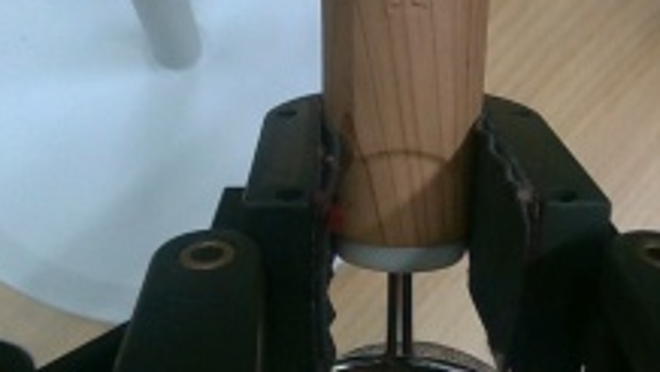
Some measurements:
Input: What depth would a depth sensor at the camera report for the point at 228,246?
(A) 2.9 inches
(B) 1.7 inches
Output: A
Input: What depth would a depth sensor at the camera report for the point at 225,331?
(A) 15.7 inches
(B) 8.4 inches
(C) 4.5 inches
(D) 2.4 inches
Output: D
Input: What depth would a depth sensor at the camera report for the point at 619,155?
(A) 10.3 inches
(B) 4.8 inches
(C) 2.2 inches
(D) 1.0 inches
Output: A
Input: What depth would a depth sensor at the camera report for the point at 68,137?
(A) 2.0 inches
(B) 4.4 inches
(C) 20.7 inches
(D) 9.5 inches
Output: D
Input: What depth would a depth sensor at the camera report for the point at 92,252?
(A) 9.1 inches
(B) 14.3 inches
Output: A
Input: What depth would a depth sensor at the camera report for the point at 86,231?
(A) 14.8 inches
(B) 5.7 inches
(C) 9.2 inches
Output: C
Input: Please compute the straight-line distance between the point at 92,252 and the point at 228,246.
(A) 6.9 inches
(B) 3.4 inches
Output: A
